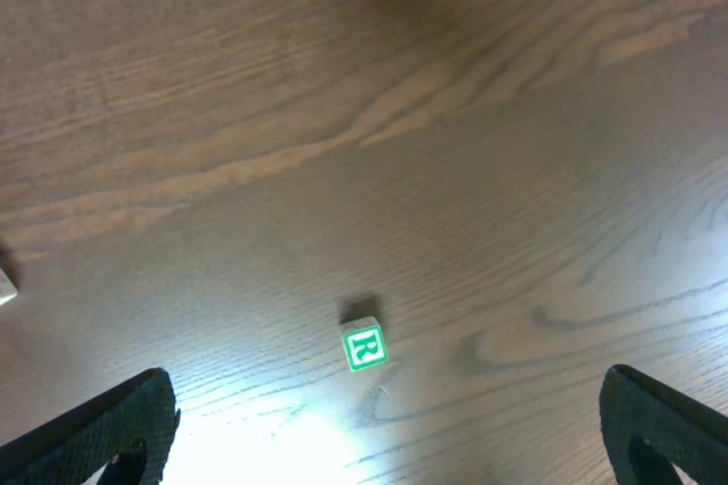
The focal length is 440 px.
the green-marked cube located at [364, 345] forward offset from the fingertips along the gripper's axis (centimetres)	19.7
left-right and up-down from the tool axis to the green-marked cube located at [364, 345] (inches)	left by 0.5 and down by 5.5
